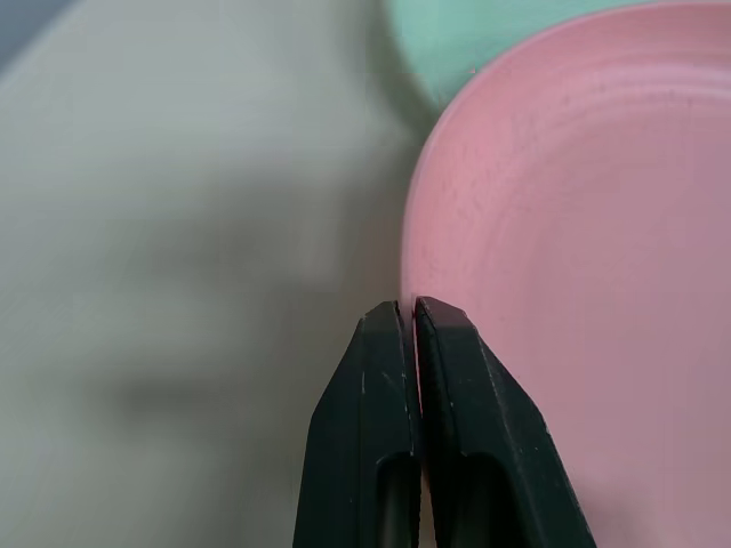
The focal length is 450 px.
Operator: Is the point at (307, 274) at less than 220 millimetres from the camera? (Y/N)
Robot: Y.
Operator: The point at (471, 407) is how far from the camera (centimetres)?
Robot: 6.6 centimetres.
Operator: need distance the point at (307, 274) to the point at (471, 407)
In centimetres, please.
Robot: 9.1 centimetres.
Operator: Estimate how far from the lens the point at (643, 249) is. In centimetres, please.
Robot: 13.1 centimetres.
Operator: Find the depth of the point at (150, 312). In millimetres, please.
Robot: 141 millimetres.
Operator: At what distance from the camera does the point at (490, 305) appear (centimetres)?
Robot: 12.4 centimetres.
